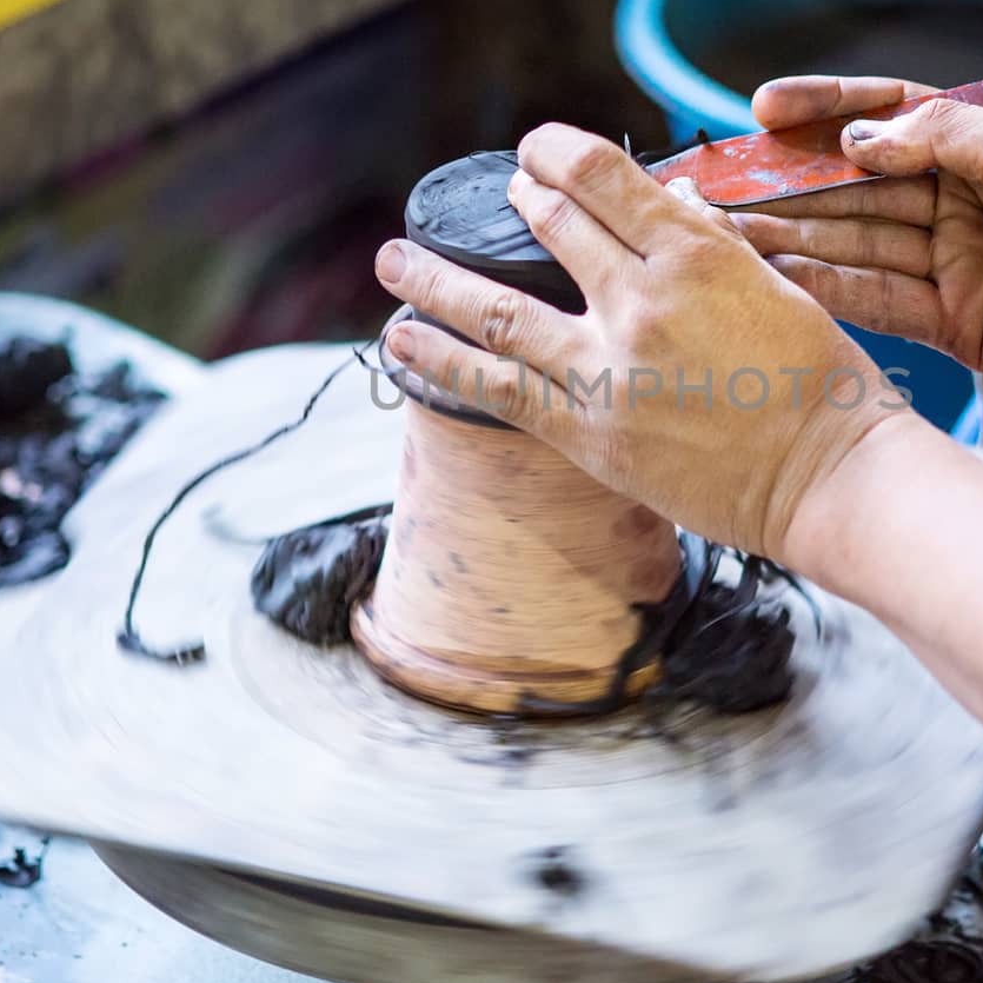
**Question:** Can you estimate how long the clay cylinder at 505,515 is? Answer in a sentence.
**Answer:** Based on the photo, the length of the clay cylinder at 505,515 is estimated at 18.3 cm.

**Question:** Could you estimate how far the clay cylinder at 505,515 is from the camera? Answer in a sentence.
**Answer:** From the viewpoint of this photo, the clay cylinder at 505,515 is 90.2 cm away.

